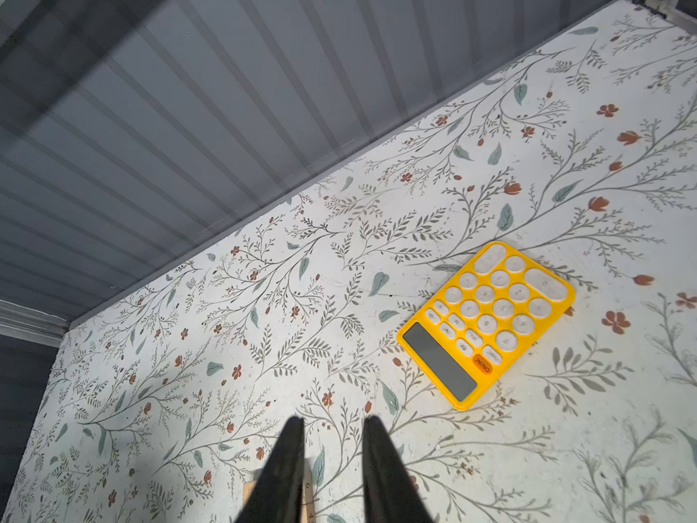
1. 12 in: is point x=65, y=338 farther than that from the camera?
yep
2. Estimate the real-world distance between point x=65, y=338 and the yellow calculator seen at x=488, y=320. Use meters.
0.840 m
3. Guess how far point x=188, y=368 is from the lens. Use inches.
17.7 in
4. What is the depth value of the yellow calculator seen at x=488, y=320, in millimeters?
285 mm
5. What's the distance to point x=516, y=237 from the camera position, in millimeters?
321 mm
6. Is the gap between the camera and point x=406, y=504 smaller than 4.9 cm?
nope
